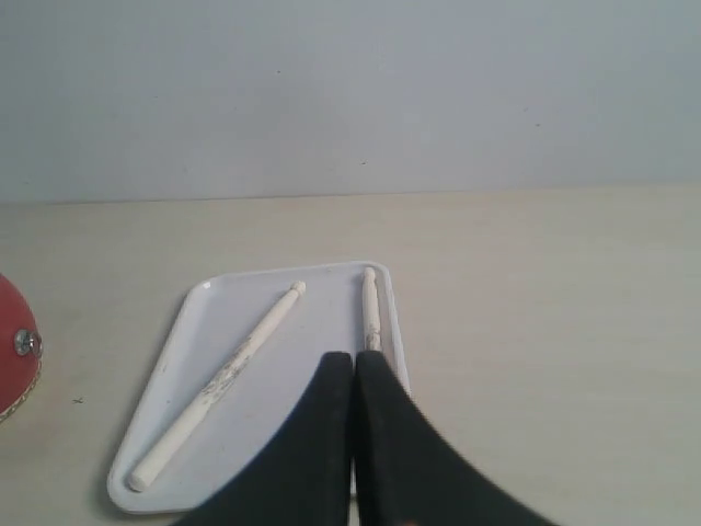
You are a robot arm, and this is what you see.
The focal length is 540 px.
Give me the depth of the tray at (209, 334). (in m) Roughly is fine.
Looks like 0.47 m.
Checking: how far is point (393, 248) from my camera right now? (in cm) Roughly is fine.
Its depth is about 58 cm.
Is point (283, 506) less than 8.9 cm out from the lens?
yes
